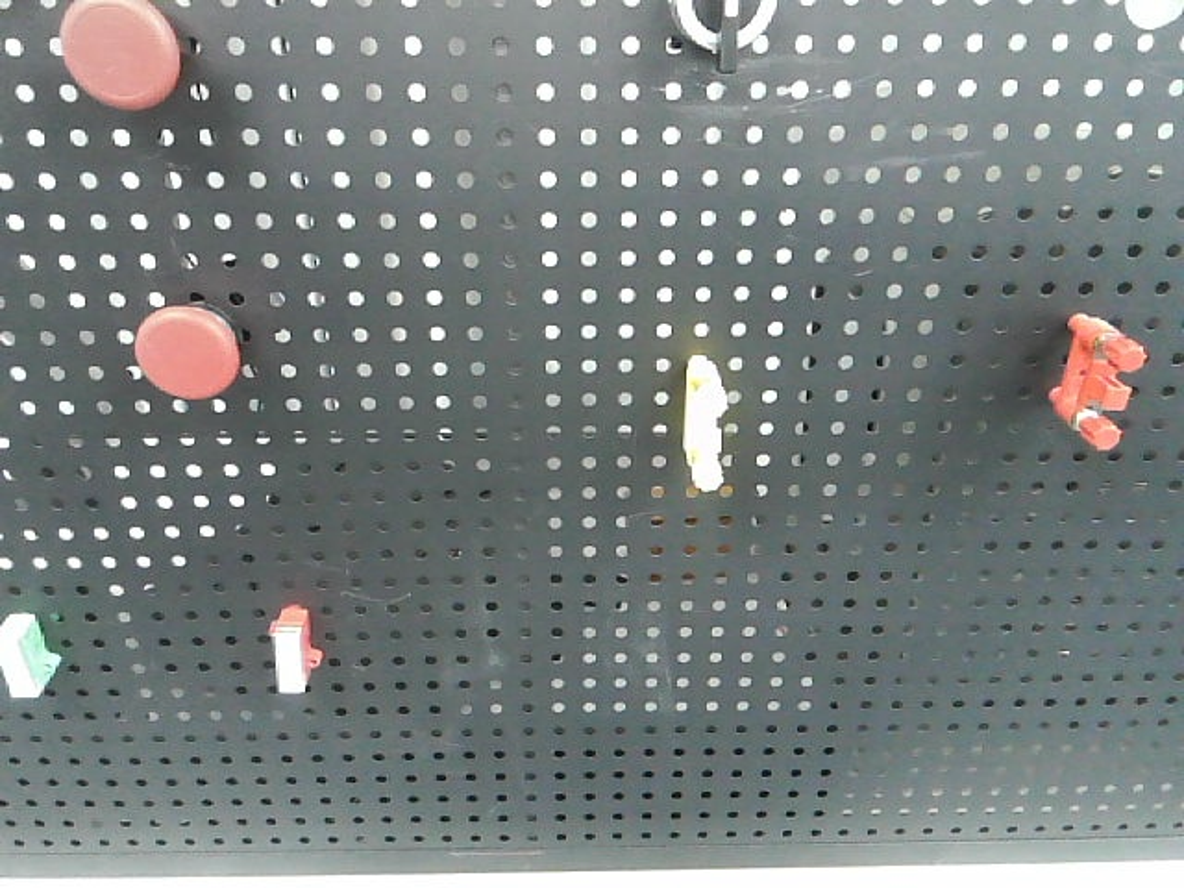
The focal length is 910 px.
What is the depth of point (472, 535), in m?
0.42
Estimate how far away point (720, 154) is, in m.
0.35
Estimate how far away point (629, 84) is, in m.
0.34
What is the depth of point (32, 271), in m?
0.36
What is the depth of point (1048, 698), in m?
0.47
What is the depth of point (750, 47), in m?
0.34
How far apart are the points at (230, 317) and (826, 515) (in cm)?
27.5
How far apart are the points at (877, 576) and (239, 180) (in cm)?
33.3
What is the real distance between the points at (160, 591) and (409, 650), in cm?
12.1
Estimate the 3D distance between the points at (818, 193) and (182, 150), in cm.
24.6
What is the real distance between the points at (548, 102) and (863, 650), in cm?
30.2
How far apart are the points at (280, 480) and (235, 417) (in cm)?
3.4
